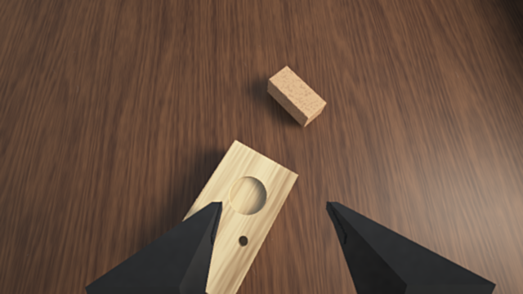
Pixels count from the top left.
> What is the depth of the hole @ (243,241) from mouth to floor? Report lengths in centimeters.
1.4
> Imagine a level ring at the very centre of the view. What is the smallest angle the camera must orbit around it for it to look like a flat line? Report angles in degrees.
72
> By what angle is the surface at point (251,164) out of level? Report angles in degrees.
0
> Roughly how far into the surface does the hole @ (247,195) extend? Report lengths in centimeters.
0.9
